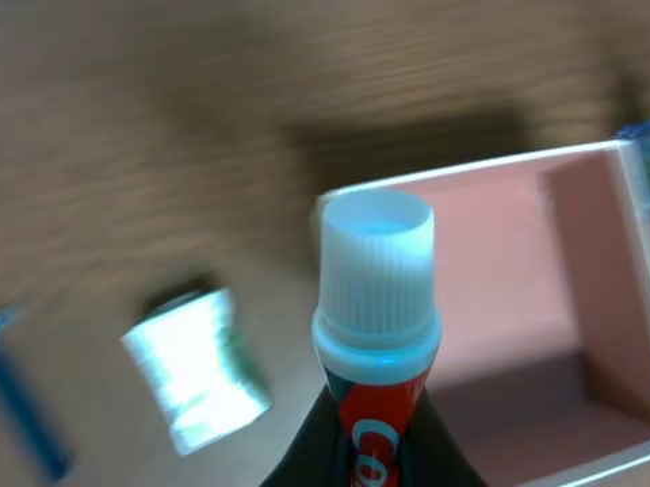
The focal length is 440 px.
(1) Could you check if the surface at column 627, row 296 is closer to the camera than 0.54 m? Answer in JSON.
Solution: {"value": true}
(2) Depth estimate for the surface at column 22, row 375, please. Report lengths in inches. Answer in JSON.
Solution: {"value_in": 11.8}
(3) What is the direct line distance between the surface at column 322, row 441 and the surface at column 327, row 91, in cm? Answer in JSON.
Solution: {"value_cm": 30.3}
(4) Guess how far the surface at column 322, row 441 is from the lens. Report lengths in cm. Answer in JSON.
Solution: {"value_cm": 6.8}
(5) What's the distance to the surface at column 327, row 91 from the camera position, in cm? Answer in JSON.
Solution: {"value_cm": 33.3}
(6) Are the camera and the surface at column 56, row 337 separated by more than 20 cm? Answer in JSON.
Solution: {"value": true}
